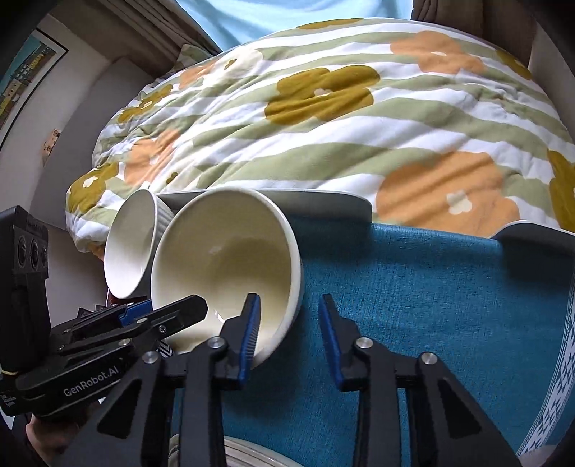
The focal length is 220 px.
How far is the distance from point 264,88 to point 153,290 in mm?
584

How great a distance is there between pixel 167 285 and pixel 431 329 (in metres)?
0.191

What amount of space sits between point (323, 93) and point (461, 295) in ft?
1.689

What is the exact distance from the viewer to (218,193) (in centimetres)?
13.6

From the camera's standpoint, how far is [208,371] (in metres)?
0.062

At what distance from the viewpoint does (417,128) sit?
1.040 feet

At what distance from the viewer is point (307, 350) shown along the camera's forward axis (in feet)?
0.484

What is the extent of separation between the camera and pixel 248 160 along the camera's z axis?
1.468 ft

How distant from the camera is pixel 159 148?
64.5 centimetres

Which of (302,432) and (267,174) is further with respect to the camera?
(267,174)

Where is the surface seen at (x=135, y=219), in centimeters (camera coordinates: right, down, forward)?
(-17.5, -2.9, 20.7)

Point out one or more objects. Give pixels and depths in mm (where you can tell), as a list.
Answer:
- white bowl (131,244): 213 mm
- wall (30,156)

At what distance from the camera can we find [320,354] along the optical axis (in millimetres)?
143

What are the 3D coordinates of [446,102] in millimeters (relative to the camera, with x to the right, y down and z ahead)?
(329, -298, 298)

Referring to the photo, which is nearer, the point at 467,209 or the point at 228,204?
the point at 228,204

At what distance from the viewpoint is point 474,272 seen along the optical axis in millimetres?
114

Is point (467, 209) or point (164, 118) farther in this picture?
point (164, 118)

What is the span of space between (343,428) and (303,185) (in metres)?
0.352
